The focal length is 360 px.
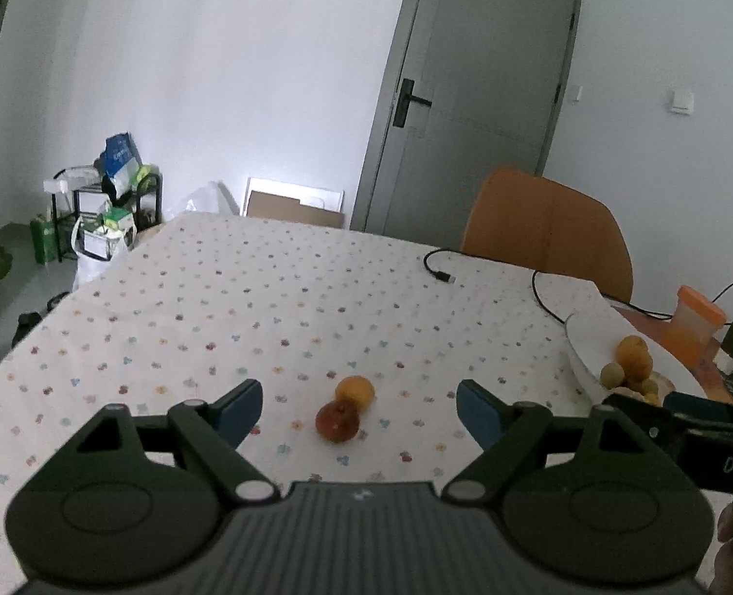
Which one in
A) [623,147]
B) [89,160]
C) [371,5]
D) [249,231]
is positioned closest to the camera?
[249,231]

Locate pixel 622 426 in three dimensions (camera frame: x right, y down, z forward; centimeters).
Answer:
(6.9, 3.4, 7.4)

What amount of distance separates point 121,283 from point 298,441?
8.81 inches

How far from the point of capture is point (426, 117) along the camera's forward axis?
58.16 inches

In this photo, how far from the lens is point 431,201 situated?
1661mm

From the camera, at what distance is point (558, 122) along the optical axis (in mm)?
1457

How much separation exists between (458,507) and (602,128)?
1.623 metres

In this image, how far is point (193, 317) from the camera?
263 millimetres

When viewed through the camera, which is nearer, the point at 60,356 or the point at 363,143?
the point at 60,356

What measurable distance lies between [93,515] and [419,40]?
1.752m

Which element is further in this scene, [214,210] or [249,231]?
[214,210]

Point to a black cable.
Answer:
(443, 277)

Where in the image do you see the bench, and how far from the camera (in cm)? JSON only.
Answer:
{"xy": [268, 305], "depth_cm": 30.5}

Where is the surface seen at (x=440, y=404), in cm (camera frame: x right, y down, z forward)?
(5.2, 7.5, 24.3)

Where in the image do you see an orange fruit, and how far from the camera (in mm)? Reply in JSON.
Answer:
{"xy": [354, 390], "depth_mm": 212}

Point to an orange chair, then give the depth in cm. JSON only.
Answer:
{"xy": [550, 218], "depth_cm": 73.7}

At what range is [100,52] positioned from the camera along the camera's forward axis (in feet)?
3.782

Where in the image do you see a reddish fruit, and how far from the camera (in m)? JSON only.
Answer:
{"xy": [336, 422], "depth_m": 0.189}

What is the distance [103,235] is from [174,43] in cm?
96.9

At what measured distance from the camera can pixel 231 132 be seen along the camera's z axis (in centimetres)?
147.3

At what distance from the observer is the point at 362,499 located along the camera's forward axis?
5.7cm

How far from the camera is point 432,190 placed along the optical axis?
5.369ft
